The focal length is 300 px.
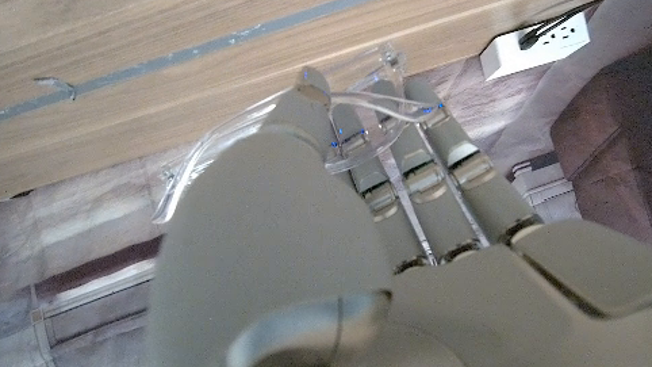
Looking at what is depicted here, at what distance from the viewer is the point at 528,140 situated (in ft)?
1.61

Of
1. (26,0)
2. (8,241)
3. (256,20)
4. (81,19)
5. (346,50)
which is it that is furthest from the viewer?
(8,241)

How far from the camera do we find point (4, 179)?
570mm

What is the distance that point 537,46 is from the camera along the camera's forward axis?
43.9 cm

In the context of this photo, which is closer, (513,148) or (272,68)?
(272,68)

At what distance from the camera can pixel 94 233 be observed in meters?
0.65

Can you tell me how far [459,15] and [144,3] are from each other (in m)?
0.33

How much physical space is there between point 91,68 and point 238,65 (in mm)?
132

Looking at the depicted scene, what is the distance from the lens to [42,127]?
41.1 centimetres

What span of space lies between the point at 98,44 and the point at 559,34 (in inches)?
22.58

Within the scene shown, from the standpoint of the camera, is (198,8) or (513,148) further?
(513,148)

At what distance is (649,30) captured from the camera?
0.45m

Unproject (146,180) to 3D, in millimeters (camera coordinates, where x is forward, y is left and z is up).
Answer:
(627, 341, 4)

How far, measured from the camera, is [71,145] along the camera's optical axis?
0.48 metres

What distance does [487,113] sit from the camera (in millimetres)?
507

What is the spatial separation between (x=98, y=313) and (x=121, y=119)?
41.1 centimetres

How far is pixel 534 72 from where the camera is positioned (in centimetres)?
50.3

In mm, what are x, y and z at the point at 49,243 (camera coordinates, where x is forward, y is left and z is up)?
(665, 544, -110)

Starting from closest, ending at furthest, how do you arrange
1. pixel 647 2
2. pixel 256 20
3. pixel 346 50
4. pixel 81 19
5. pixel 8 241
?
pixel 81 19
pixel 256 20
pixel 346 50
pixel 647 2
pixel 8 241

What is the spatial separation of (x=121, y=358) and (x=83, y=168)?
340 millimetres

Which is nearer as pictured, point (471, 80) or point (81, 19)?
point (81, 19)

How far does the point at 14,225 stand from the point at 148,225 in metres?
0.29

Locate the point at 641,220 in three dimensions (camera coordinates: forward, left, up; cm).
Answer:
(45.5, -54.2, -5.7)
